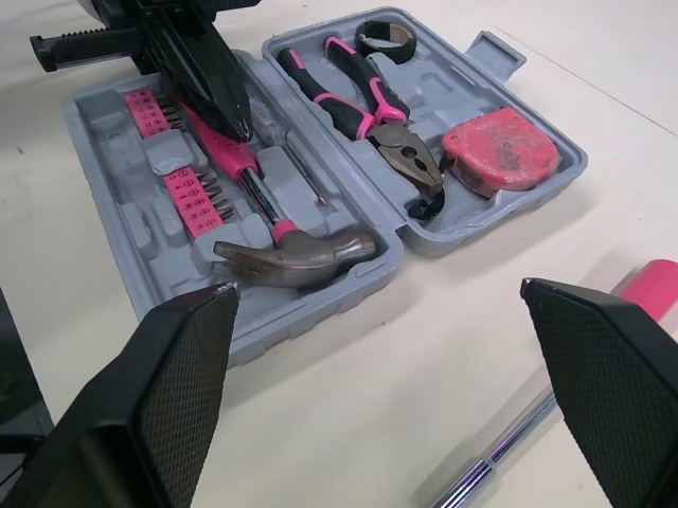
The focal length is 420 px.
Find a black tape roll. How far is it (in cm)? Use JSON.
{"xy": [377, 31], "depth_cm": 31.5}
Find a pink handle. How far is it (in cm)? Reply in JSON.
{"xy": [234, 156], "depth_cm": 22.6}
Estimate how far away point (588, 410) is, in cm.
7.7
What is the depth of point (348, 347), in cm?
18.5
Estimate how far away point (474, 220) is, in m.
0.212
